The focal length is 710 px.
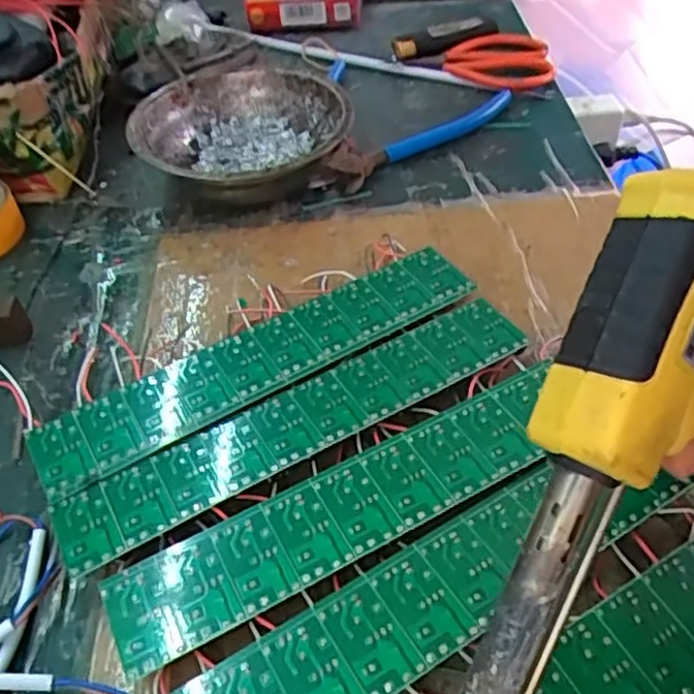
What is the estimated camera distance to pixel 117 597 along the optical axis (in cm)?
24.0

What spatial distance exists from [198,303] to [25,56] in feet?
0.593

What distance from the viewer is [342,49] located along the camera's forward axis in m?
0.532

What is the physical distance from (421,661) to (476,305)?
0.162 m

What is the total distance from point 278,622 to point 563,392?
0.124 meters

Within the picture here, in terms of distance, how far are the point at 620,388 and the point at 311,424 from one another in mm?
140

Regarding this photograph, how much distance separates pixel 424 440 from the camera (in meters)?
0.275

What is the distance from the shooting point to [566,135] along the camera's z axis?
443mm

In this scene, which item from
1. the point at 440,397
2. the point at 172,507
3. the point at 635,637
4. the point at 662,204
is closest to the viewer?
the point at 662,204

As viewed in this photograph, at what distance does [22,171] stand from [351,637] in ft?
1.083

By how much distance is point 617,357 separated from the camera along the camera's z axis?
17.1 centimetres

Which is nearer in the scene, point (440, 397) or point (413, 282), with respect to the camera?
point (440, 397)

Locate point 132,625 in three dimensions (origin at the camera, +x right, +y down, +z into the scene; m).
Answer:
(-0.071, 0.092, 0.233)

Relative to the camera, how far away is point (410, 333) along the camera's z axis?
1.038ft

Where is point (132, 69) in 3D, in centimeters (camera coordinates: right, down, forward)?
(-15.3, -19.8, 50.6)

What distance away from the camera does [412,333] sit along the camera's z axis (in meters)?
0.316

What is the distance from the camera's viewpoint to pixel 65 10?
0.442 meters

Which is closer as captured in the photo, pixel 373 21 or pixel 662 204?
pixel 662 204

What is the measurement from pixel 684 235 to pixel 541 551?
0.085 metres

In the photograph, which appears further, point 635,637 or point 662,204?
point 635,637

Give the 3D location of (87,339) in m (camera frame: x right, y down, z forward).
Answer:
(-0.129, -0.004, 0.352)

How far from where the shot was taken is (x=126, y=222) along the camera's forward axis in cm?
41.3

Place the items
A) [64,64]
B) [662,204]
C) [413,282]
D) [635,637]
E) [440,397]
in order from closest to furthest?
1. [662,204]
2. [635,637]
3. [440,397]
4. [413,282]
5. [64,64]
